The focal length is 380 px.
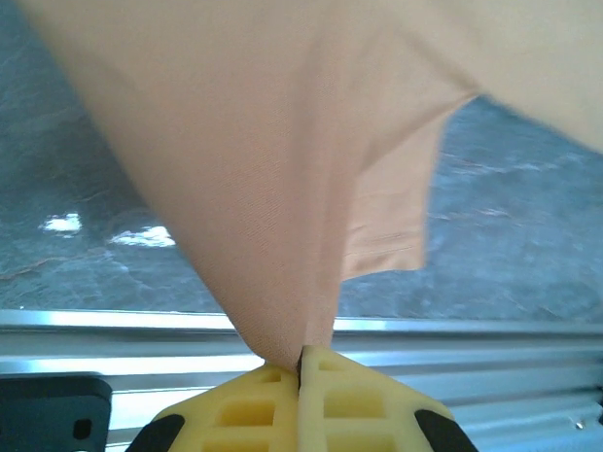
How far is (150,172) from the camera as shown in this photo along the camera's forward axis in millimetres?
133

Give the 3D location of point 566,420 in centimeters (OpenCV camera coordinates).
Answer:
(23.0, 16.9, 33.2)

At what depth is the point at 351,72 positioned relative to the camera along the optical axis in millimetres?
148

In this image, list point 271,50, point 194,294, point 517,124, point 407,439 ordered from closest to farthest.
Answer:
1. point 407,439
2. point 271,50
3. point 194,294
4. point 517,124

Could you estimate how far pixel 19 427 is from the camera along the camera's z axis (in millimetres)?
144

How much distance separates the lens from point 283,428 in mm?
60

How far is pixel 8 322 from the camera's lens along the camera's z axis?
13.5 cm

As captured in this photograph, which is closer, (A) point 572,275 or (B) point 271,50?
(B) point 271,50

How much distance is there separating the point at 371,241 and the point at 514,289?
4.74 inches

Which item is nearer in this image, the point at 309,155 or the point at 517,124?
the point at 309,155

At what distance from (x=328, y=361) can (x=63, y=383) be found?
124 mm

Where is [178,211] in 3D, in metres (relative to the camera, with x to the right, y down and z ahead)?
(-0.044, -0.005, 0.136)

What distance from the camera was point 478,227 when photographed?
0.21 meters

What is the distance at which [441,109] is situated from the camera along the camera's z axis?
0.560 ft

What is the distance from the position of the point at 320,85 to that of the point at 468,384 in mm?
225

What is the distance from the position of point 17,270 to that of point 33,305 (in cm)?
1.5

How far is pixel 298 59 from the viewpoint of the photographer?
0.449 feet

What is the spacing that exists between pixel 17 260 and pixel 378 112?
0.15 metres

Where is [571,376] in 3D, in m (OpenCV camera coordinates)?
(0.219, 0.122, 0.311)

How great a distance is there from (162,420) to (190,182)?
87 mm

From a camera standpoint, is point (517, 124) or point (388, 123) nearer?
point (388, 123)

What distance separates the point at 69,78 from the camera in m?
0.12

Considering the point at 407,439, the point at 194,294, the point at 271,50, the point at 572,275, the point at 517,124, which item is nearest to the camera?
the point at 407,439
